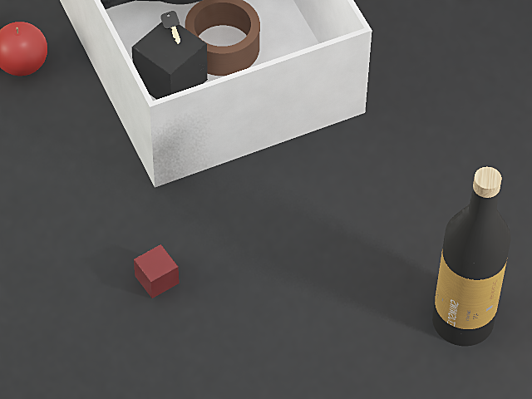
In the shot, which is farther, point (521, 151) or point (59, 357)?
point (521, 151)

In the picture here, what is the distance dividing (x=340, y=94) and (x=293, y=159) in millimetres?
104

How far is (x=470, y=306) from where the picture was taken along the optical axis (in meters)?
2.356

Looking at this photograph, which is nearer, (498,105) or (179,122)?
(179,122)

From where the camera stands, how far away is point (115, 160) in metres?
2.586

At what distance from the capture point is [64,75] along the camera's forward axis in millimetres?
2666

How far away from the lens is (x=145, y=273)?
244.0 cm

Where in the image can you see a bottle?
[472,265]

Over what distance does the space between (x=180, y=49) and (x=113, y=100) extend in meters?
0.117

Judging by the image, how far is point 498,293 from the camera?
93.18 inches

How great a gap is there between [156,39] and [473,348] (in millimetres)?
580

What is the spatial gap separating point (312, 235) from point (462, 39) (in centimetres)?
38.3

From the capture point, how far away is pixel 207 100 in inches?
96.95

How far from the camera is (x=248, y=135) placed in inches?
100.86

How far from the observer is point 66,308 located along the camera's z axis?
2457 millimetres

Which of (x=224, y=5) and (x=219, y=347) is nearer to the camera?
(x=219, y=347)

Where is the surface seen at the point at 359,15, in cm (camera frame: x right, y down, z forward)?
(11.8, -23.2, 250.9)

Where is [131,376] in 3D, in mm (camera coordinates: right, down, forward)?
(-162, 213, 2404)
